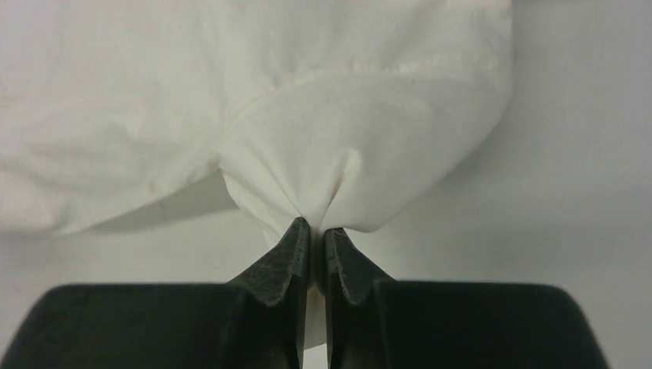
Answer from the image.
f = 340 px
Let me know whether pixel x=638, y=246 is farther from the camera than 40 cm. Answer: No
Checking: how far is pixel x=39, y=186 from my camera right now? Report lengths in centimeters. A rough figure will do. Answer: 29 cm
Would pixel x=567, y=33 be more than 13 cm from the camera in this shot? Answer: Yes
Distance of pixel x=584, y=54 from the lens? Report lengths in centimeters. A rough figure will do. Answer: 29 cm
